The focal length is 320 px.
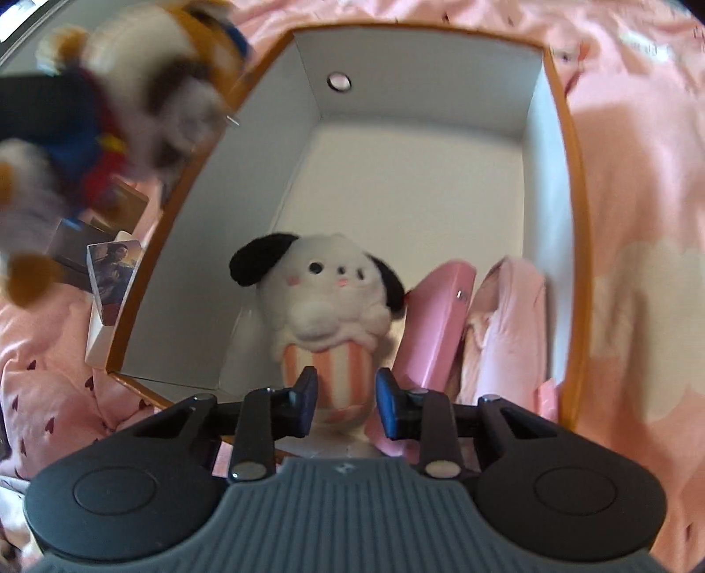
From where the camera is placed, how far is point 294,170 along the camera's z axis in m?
0.297

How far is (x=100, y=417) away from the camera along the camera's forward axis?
0.222 metres

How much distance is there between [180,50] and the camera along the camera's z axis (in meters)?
0.068

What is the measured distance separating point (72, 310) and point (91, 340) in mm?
74

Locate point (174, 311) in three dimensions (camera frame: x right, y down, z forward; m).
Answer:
(-0.106, 0.008, 0.185)

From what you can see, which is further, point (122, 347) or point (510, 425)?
point (122, 347)

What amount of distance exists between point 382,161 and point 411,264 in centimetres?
10.6

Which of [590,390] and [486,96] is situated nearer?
[590,390]

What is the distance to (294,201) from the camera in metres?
0.291

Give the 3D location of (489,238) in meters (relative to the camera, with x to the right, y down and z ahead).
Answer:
(0.113, -0.047, 0.244)

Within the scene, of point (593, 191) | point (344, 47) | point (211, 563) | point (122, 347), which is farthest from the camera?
point (344, 47)

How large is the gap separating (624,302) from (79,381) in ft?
1.420

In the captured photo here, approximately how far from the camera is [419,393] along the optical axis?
10.2cm

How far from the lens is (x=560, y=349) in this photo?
125mm

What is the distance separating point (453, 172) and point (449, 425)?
0.248m

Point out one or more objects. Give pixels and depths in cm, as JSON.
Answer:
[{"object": "photo-cover box", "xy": [112, 282], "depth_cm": 22.2}, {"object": "pink pouch", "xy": [434, 326], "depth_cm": 16.1}, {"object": "orange box", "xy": [577, 211], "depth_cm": 12.8}, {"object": "white dog plush", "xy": [326, 303], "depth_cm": 15.8}]

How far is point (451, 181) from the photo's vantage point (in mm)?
265

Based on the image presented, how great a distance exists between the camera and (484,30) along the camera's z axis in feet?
0.566
